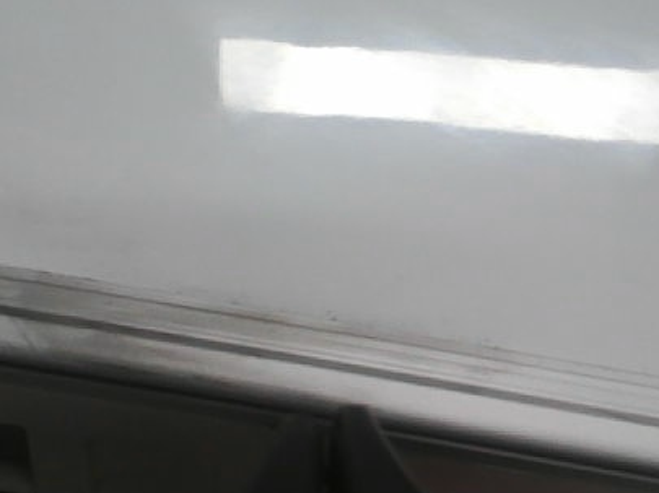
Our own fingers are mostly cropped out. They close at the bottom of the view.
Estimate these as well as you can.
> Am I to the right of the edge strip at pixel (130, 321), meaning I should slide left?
yes
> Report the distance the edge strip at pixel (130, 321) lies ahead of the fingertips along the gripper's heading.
6.3 cm
